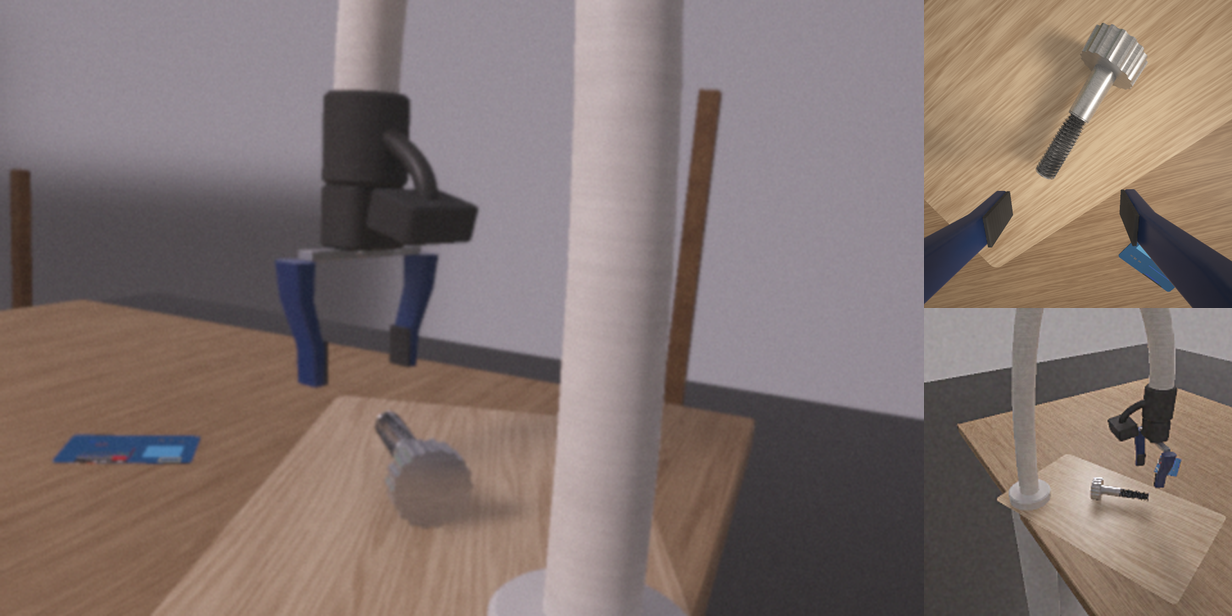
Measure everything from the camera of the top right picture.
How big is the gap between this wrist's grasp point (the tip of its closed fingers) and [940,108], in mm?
157

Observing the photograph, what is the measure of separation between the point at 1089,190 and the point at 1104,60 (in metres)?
0.123

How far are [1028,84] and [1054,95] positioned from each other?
0.086 feet

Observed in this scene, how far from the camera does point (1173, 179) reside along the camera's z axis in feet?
0.553

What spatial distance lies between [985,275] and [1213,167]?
29.6 centimetres

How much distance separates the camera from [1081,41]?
14.2cm

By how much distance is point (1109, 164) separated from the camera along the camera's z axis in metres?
0.166

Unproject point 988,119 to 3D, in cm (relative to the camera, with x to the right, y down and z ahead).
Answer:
(-9.0, -3.4, 15.9)

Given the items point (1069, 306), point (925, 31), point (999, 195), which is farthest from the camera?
point (1069, 306)

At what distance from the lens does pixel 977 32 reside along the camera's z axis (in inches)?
5.59

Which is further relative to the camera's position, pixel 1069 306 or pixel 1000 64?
pixel 1069 306

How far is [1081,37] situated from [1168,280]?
0.287 m

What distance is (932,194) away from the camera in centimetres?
17.8

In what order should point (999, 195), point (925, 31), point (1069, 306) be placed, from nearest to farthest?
point (999, 195), point (925, 31), point (1069, 306)

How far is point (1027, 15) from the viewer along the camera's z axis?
13.8cm

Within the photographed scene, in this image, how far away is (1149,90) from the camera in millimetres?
149

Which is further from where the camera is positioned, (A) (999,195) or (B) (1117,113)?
(B) (1117,113)

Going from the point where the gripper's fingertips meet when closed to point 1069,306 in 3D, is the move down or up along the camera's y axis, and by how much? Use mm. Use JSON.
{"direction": "down", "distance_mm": 169}

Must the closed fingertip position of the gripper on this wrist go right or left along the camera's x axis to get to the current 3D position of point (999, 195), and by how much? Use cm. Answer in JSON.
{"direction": "left", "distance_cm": 4.1}

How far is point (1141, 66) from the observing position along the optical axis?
11.1cm

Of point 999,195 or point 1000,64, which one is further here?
point 1000,64

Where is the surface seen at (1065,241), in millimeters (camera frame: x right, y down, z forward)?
(-15, 103, 188)

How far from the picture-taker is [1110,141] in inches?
6.32

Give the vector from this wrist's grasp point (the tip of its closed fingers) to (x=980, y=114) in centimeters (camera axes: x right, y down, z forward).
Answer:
(-8.8, -7.2, 5.0)

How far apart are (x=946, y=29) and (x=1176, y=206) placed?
0.285 m

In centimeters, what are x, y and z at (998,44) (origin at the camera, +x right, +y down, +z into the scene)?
(-7.2, -9.9, 14.4)

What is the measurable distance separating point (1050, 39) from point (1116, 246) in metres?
0.227
